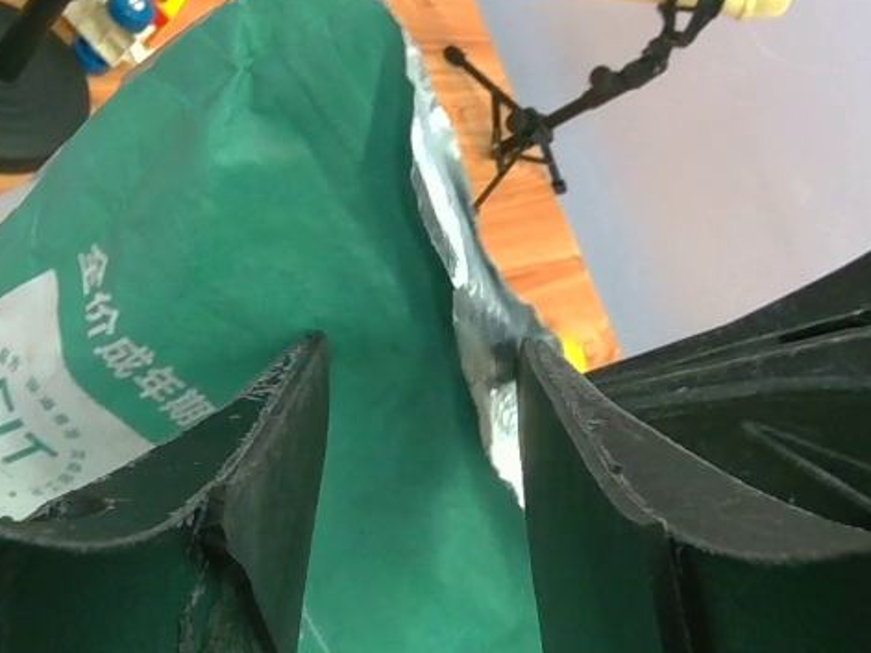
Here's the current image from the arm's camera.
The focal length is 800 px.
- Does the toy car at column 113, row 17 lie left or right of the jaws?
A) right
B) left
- B
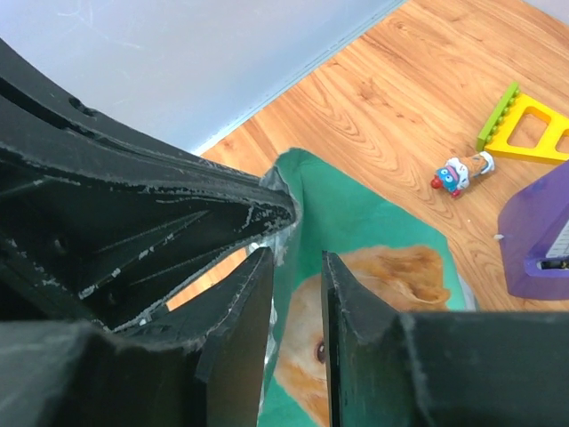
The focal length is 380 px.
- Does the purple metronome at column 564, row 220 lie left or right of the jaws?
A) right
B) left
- A
